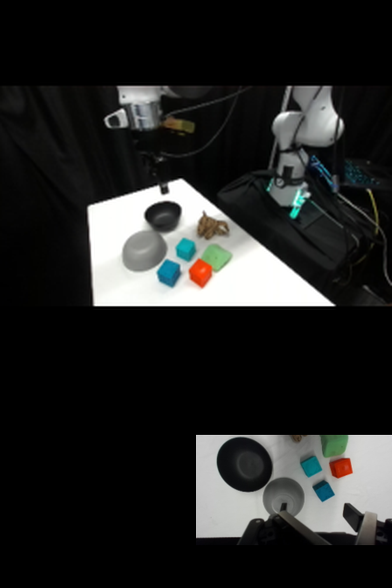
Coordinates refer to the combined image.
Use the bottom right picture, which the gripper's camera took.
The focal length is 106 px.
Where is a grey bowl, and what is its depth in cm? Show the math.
Pixel: (283, 494)
Edge pixels: (263, 494), (304, 497)
Apparent span = sqrt((304 - 263)^2 + (497 - 494)^2) = 41 px
True span ≈ 15.6 cm
Distance from the camera = focal length * true span / apparent span = 106 * 15.6 / 41 = 40.3 cm
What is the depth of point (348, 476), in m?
0.439
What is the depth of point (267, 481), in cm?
36.7
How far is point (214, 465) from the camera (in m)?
0.397
